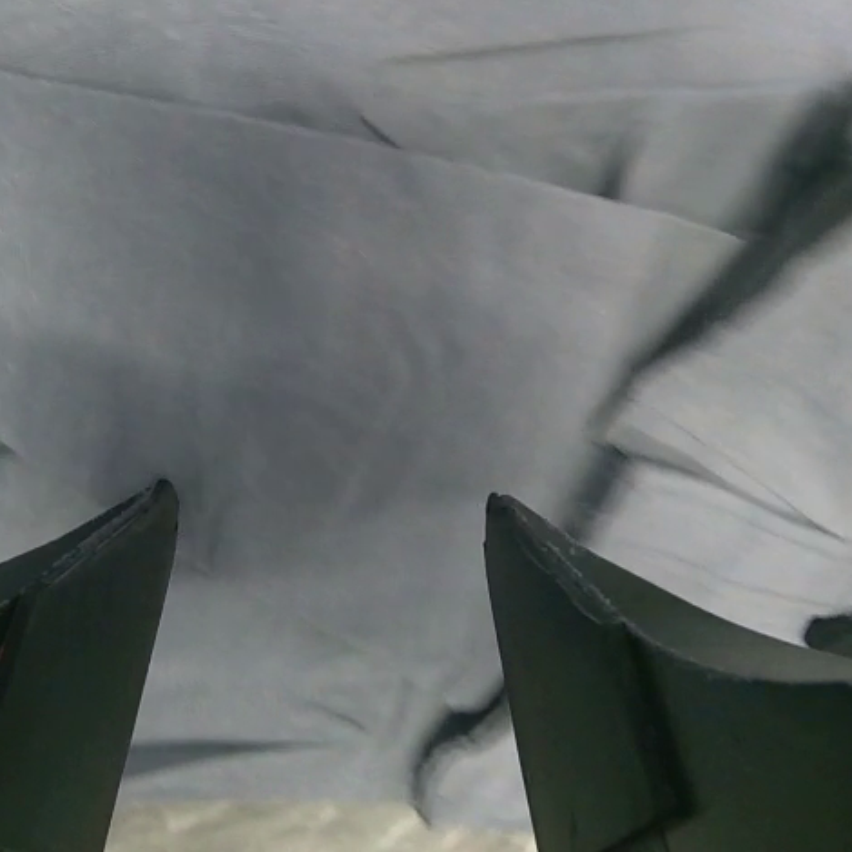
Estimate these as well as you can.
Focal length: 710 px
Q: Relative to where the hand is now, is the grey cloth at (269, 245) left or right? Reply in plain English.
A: Relative to my fingers, the grey cloth at (269, 245) is on my left.
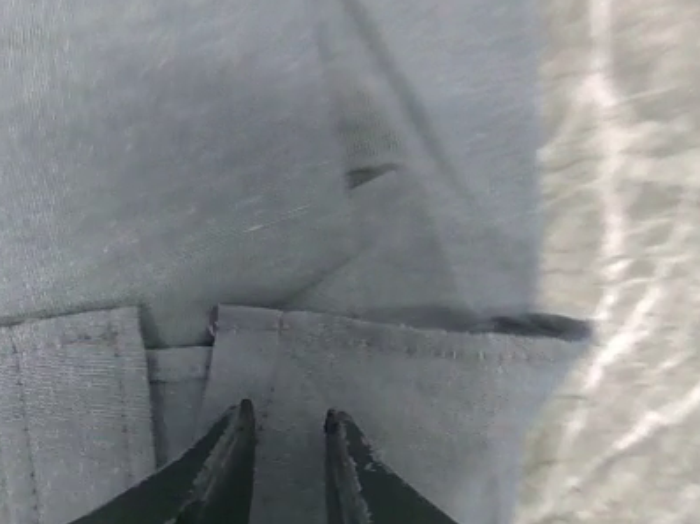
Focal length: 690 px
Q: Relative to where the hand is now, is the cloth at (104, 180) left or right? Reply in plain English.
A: Relative to my fingers, the cloth at (104, 180) is on my left.
